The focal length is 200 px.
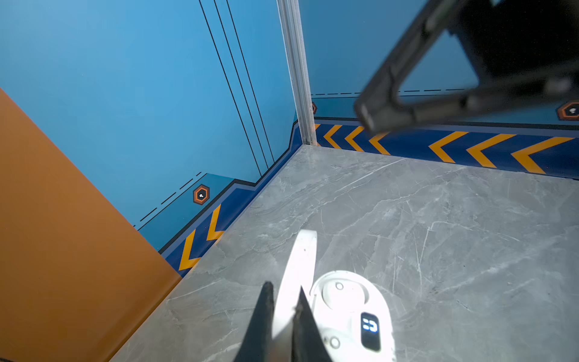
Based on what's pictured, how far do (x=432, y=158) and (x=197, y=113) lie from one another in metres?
0.648

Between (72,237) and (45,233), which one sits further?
(72,237)

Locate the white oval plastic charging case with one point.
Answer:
(347, 313)

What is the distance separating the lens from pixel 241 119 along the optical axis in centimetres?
54.1

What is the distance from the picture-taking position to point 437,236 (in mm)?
384

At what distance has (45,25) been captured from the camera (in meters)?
0.256

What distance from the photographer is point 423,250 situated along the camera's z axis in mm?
371

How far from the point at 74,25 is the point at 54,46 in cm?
3.9

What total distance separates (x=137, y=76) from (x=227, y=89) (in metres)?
0.191

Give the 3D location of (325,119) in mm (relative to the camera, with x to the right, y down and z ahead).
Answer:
(157, -193, 731)

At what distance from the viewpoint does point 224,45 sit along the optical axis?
0.464 metres

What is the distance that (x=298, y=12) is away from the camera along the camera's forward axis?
0.579m

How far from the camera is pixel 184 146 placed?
428 mm

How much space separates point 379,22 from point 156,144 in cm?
57.1

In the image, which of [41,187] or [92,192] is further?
[92,192]

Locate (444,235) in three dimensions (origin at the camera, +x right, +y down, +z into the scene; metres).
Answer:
(0.307, 0.103, 0.384)

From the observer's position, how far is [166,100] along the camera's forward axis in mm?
386
